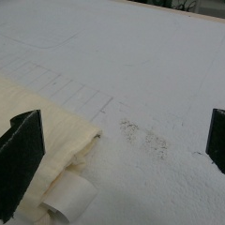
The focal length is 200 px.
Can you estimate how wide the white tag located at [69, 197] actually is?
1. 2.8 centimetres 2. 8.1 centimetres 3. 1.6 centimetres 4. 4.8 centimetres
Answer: 1. 2.8 centimetres
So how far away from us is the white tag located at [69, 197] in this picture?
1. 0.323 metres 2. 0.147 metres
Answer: 2. 0.147 metres
